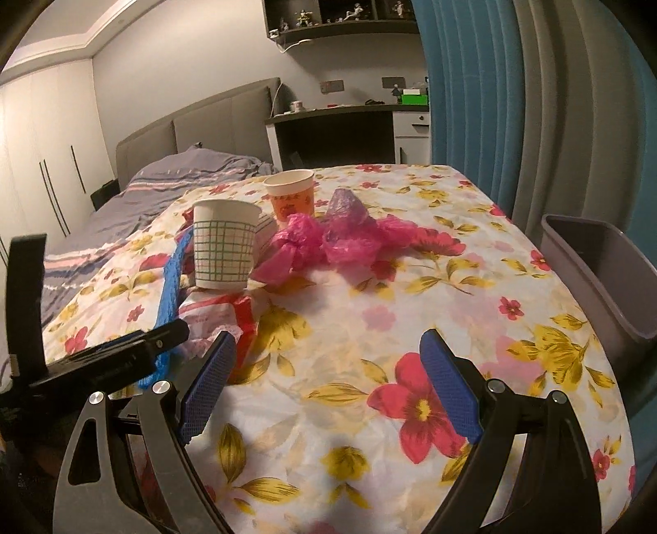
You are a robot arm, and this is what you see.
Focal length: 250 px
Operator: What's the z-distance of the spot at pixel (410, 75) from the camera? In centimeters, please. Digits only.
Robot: 140.7
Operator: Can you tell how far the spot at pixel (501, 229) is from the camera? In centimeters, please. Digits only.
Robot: 31.5
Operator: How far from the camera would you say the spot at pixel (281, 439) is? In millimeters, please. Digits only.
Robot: 141
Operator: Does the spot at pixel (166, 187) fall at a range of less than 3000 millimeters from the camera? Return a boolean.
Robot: true
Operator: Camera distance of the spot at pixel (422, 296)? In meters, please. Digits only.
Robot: 0.233
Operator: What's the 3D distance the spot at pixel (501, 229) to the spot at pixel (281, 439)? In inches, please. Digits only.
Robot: 15.1
